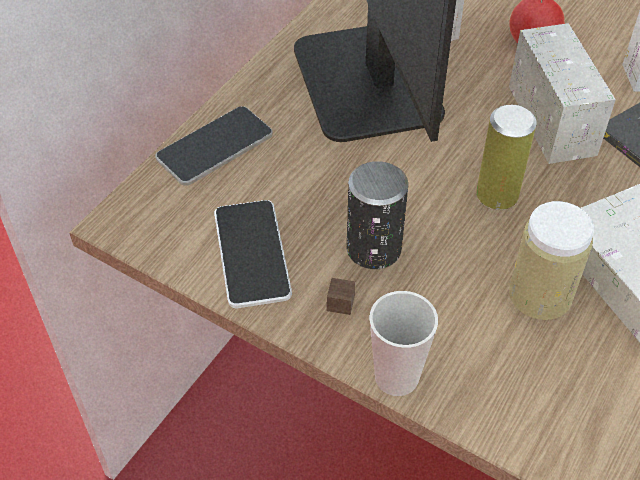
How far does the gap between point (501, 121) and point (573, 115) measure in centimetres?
13.3

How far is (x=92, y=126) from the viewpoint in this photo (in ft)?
4.138

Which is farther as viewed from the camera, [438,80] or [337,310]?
[337,310]

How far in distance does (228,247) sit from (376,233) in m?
0.186

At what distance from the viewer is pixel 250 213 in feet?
3.778

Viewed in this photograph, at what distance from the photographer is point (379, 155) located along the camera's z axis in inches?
48.26

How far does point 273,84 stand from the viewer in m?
1.314

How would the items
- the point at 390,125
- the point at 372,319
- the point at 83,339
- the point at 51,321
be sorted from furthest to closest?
the point at 83,339 > the point at 51,321 > the point at 390,125 > the point at 372,319

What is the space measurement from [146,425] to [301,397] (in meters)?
0.313

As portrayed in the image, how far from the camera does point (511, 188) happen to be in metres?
1.132

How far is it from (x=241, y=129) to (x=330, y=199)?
166 mm

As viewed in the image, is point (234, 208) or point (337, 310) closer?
point (337, 310)

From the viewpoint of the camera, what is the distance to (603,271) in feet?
3.468

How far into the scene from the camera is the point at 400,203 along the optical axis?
1.026m

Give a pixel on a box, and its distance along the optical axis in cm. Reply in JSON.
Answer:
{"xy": [561, 92], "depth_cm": 115.5}

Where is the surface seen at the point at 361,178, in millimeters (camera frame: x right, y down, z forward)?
(46, -68, 1033)

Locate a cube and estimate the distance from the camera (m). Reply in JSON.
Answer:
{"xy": [340, 296], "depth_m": 1.048}

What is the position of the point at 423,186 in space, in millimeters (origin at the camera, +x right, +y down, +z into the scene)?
(131, -68, 1191)

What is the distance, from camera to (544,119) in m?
1.203
